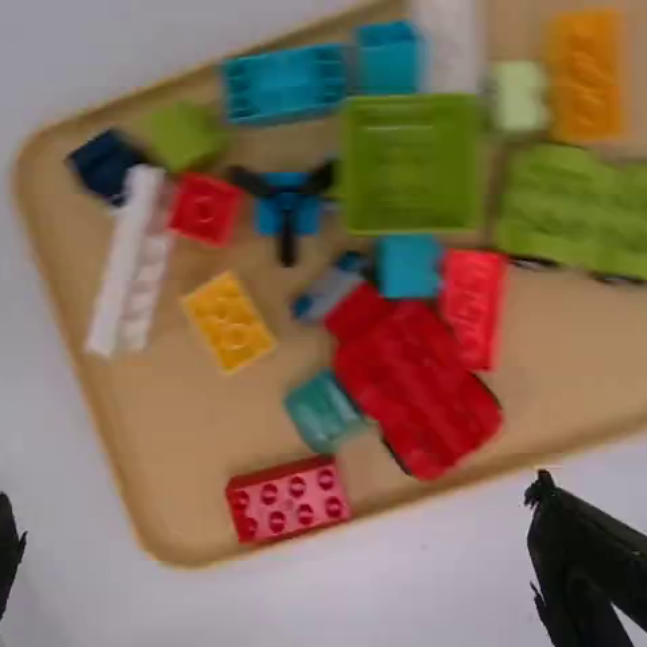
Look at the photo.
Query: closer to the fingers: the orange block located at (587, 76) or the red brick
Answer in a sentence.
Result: From the fingertips, the nearer of the orange block located at (587, 76) and the red brick is the red brick.
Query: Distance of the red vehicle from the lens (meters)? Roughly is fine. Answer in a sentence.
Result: From the look of it, the red vehicle is 0.27 m from the camera.
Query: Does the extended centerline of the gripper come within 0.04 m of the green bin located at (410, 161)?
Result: No
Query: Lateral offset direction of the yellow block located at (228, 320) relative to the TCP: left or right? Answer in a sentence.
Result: Relative to the end effector, the yellow block located at (228, 320) falls on the left.
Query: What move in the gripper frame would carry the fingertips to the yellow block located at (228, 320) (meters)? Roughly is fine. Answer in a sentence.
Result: Using the gripper's own axes, the move from the fingertips to the yellow block located at (228, 320) is 0.02 m to the left, 0.05 m down and 0.18 m forward.
